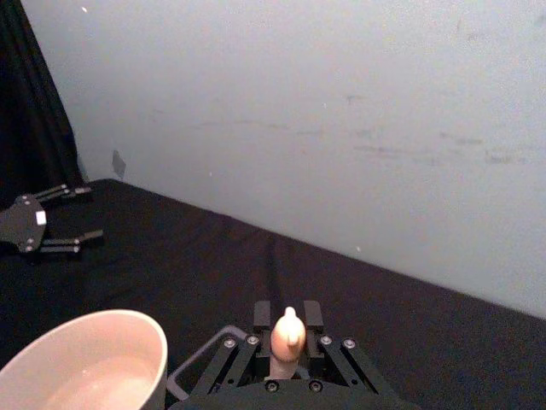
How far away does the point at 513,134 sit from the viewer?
0.31 metres

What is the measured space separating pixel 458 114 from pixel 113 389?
1.370 feet

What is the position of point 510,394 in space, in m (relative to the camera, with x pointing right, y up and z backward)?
(0.212, -0.168, -0.296)

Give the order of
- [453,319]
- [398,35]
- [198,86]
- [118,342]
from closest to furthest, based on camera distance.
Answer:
[118,342], [398,35], [453,319], [198,86]

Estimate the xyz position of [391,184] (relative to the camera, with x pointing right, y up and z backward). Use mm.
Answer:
(145, 26, -405)

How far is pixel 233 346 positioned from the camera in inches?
5.12

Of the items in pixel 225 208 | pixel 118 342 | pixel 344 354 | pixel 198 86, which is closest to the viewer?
pixel 344 354

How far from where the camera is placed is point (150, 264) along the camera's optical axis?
1.667 feet

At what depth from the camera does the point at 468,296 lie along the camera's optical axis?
1.261 feet

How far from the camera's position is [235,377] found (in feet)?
0.37

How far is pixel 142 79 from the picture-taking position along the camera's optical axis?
61.4 centimetres

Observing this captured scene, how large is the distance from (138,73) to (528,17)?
0.57 meters

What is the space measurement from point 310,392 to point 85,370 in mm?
292

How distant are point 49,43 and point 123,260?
59.7 centimetres

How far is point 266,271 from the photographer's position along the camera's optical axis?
0.46 meters

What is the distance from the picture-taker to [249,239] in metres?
0.53

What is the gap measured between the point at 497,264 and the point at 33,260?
1.617ft

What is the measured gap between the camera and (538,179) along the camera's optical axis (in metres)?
0.31

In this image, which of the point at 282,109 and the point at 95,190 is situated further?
the point at 95,190

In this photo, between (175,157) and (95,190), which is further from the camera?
(95,190)

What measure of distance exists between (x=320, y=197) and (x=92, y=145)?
658mm

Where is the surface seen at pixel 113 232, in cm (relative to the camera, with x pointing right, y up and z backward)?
(-28.7, -5.0, -60.7)

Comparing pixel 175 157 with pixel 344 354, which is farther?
pixel 175 157
